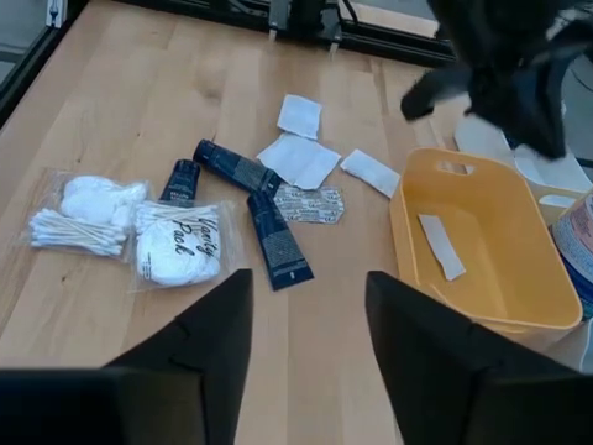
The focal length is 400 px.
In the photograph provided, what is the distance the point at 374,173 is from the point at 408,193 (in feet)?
0.174

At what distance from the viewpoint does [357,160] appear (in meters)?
0.531

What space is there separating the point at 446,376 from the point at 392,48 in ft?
2.402

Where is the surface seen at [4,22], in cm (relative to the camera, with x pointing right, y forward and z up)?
(-130.2, 170.2, 88.9)

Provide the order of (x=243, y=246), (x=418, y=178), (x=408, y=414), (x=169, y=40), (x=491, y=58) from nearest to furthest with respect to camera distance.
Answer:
(x=408, y=414)
(x=491, y=58)
(x=243, y=246)
(x=418, y=178)
(x=169, y=40)

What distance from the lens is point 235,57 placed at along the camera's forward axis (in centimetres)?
60.9

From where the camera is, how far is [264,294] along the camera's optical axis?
38.5cm

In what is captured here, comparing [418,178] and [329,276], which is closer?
[329,276]

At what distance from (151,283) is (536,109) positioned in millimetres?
353

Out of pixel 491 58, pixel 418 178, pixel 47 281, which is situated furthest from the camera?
pixel 418 178

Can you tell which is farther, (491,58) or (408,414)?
(491,58)

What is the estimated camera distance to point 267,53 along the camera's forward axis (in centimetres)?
63.7

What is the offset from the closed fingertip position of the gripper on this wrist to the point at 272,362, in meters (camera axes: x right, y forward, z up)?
(-0.026, 0.239, -0.104)

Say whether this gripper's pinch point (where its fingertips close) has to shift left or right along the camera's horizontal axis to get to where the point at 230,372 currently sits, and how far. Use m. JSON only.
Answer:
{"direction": "left", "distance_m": 0.018}

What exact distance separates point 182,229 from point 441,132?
43.2 centimetres

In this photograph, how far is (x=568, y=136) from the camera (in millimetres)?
2389

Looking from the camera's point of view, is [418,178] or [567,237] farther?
[418,178]

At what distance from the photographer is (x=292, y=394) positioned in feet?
1.107

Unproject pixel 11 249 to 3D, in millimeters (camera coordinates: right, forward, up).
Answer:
(-258, 349, -24)

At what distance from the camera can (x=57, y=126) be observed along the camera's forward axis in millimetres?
446

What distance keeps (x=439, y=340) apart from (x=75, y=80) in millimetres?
564

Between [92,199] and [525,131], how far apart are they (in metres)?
0.383

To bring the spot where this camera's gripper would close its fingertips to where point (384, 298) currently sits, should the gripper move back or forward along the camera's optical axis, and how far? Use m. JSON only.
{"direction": "back", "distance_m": 0.017}

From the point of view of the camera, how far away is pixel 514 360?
64mm

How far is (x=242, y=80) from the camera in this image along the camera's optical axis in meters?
0.579

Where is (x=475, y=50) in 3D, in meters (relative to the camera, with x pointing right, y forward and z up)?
(0.141, 0.323, 0.137)

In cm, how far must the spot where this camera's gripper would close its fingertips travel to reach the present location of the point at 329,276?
31.0
